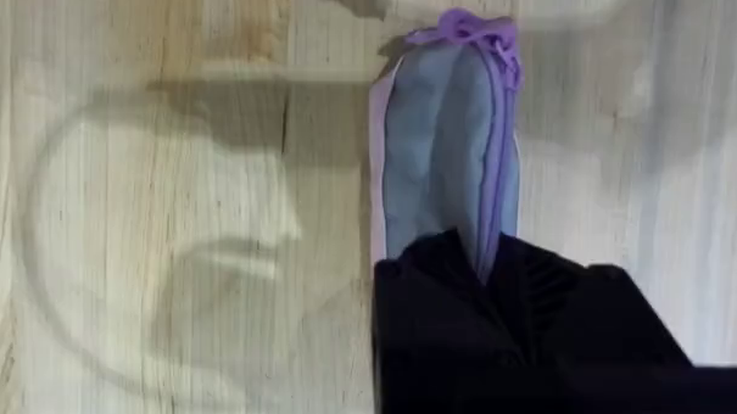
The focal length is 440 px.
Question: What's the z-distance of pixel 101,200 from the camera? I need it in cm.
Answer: Estimated at 23.8 centimeters.

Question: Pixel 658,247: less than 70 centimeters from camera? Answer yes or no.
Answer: yes

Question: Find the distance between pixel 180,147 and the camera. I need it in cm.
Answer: 24.3 centimeters or so.

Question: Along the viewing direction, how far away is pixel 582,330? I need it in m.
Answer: Roughly 0.120 meters from the viewpoint.

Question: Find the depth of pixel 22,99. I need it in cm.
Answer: Estimated at 22.7 centimeters.

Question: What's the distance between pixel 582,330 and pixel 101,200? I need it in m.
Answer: ~0.236 meters

